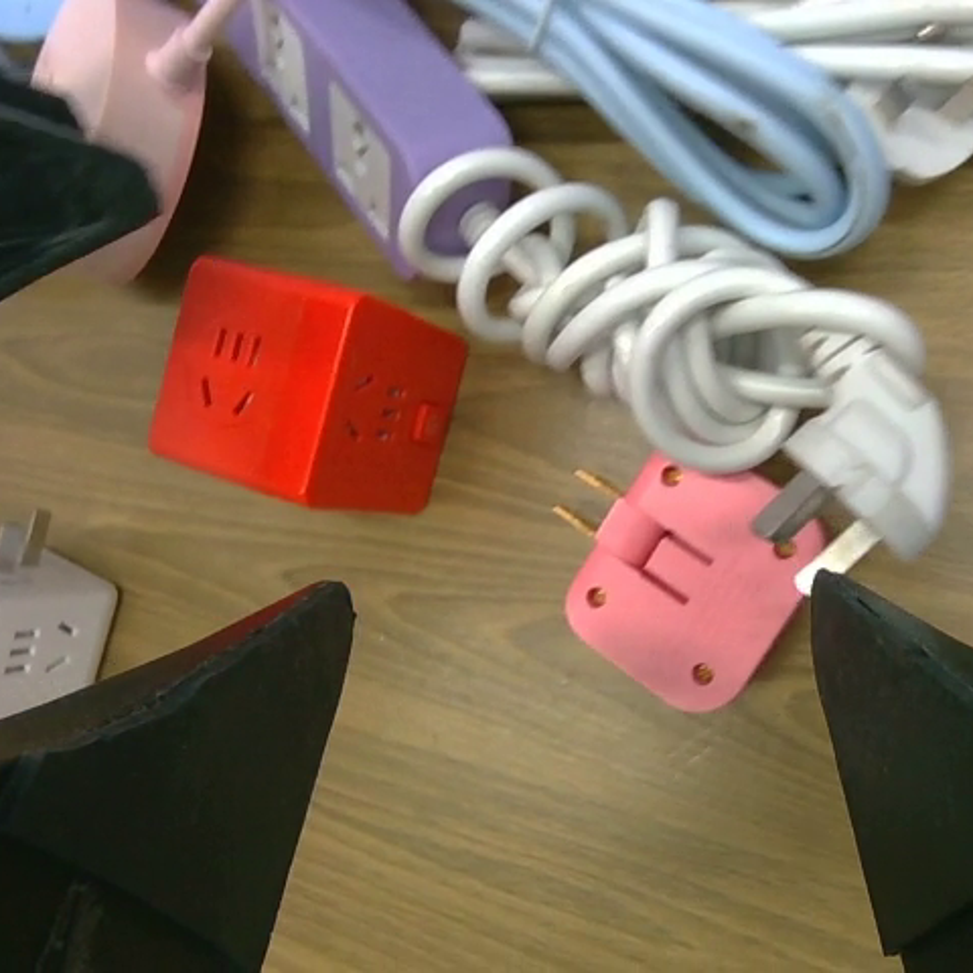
[request] Exchanging the pink round socket with the purple power strip, does the purple power strip travel toward the image's left or right side?
[reply] left
[request] Reading across the image the way English is read, which one comes earlier, the pink round socket or the purple power strip?
[reply] the pink round socket
[request] Cropping in from just one edge, from which edge, bottom or top, would the red cube adapter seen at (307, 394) survive longer than the pink round socket?
[reply] top
